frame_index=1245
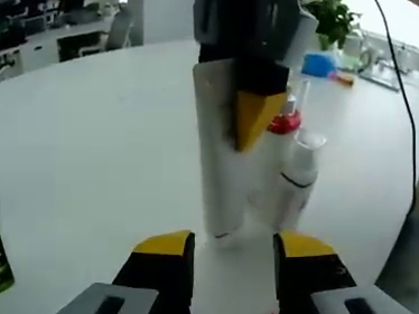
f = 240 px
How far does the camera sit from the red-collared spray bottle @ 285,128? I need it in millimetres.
193 millimeters

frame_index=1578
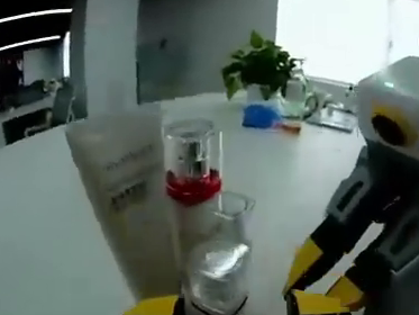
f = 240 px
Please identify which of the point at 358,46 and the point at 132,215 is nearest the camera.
the point at 132,215

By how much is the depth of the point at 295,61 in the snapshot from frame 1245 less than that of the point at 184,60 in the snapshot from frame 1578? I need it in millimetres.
2976 millimeters

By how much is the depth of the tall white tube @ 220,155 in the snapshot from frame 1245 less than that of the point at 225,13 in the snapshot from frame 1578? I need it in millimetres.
2384 millimeters

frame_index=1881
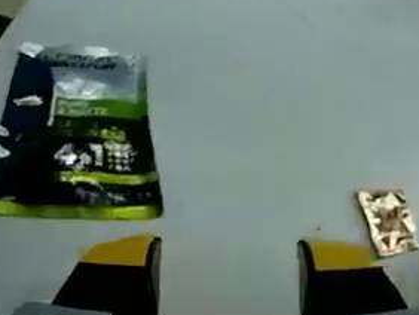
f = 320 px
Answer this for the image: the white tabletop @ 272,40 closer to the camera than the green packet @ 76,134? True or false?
false

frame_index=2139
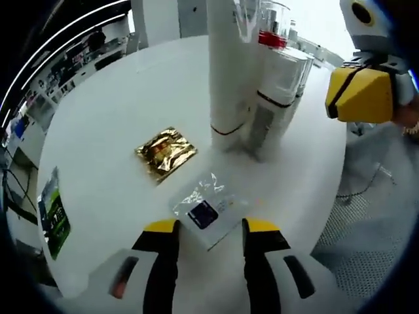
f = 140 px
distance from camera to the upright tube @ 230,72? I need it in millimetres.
85 millimeters

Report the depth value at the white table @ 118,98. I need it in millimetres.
259 millimeters

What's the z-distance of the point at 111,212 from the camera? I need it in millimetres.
121 millimeters

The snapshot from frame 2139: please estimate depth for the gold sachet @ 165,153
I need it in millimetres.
165 millimeters

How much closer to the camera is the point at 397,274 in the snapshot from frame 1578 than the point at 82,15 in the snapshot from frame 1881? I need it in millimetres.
198 millimeters

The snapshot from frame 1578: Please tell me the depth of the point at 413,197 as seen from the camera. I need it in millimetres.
103 millimeters

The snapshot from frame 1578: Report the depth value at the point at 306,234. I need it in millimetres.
291 millimeters

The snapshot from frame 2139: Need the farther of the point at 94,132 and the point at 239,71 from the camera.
the point at 94,132

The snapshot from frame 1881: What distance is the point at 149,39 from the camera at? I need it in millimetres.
293 millimeters

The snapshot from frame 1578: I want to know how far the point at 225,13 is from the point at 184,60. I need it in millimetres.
861 millimeters

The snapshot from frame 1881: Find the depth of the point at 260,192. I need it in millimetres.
228 millimeters

